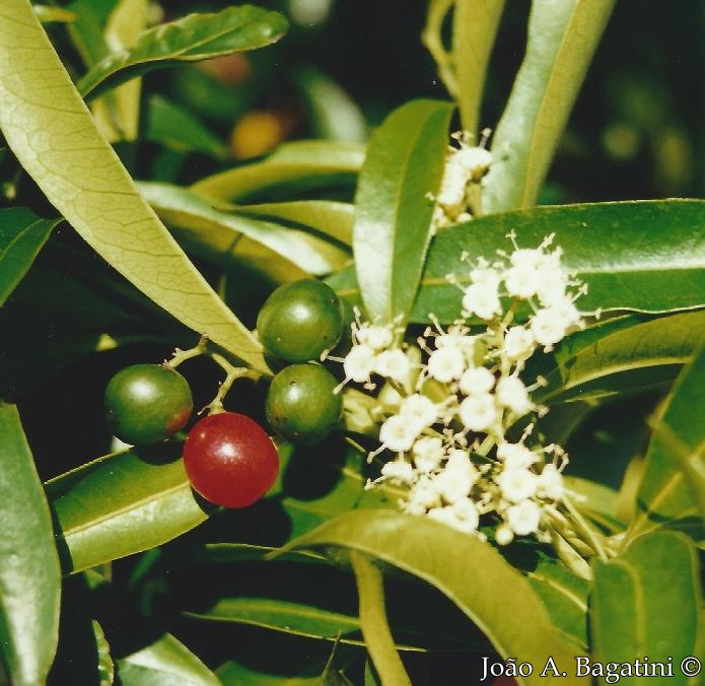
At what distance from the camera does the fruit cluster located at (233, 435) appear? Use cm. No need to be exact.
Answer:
20 cm
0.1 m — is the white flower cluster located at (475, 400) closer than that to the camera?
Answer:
no
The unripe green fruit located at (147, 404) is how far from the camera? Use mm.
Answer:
201 mm
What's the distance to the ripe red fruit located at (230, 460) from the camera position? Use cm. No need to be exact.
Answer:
20 cm
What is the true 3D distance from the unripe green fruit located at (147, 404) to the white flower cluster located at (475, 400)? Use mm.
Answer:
48 mm
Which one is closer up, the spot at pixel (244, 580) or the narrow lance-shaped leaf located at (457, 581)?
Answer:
the narrow lance-shaped leaf located at (457, 581)
